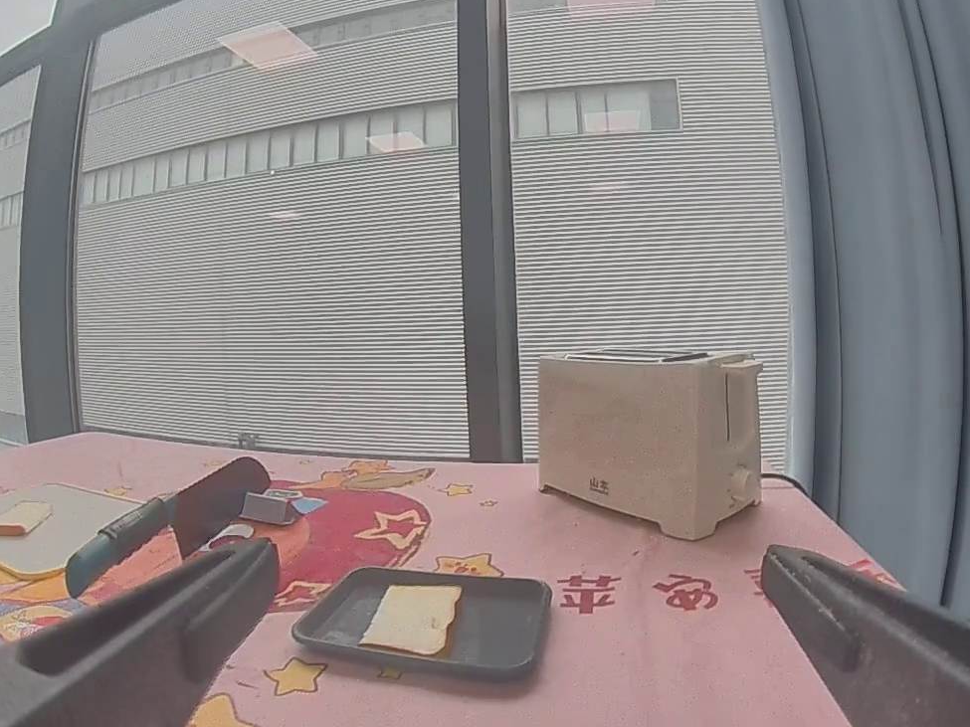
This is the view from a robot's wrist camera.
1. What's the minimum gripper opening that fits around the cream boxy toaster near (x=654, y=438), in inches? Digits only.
6.3
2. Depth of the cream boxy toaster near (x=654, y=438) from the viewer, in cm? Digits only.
46.2
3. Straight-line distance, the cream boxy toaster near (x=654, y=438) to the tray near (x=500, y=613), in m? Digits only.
0.211
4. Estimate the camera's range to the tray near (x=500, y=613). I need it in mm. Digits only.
328
